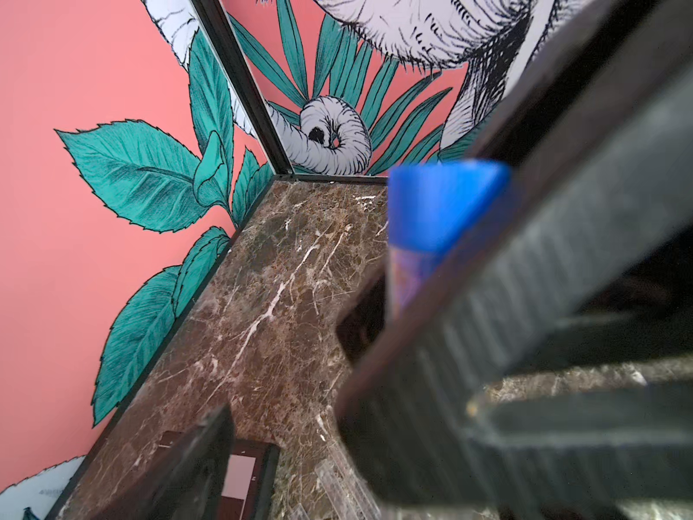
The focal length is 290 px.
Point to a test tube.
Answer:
(405, 280)

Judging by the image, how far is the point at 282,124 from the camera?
0.642m

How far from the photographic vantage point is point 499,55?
1.330 feet

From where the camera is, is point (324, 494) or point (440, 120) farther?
point (440, 120)

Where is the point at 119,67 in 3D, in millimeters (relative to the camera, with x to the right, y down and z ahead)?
(-315, -251, 405)

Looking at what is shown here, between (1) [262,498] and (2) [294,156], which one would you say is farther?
(2) [294,156]

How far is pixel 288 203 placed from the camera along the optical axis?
59.9 cm

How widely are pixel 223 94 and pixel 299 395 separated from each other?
523 millimetres

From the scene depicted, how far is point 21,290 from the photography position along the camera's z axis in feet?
1.140

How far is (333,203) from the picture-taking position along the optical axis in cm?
56.5

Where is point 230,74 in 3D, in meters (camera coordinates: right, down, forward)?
(-0.223, -0.333, 0.556)

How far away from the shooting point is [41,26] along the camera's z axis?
0.333 m

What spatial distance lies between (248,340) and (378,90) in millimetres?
447

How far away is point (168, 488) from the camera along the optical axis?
0.219 feet

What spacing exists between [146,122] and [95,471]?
452mm

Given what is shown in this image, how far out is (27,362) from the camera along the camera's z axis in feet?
1.176

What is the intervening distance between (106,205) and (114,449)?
0.305 metres

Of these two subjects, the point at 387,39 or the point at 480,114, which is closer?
the point at 387,39
